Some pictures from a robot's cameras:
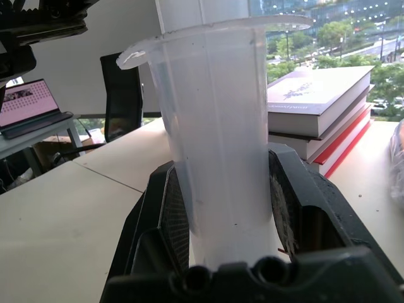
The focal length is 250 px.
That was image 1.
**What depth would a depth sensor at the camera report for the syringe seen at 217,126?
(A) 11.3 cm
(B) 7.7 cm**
B

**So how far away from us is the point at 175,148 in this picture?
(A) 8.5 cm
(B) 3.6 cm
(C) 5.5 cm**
A

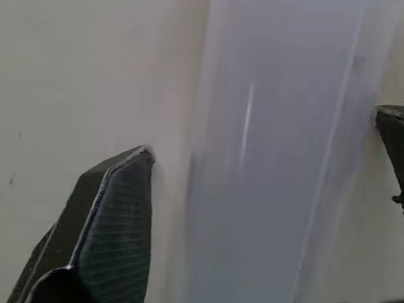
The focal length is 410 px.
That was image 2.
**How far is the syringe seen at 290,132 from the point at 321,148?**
0.8 cm

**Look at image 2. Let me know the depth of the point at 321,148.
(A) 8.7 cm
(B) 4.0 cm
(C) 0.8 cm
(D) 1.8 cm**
A

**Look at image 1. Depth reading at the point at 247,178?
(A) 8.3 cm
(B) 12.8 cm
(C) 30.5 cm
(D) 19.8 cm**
A

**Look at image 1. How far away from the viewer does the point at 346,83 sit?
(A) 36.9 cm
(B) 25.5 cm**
A

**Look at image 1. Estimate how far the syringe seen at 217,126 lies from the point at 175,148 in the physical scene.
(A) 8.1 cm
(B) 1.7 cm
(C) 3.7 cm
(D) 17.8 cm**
B

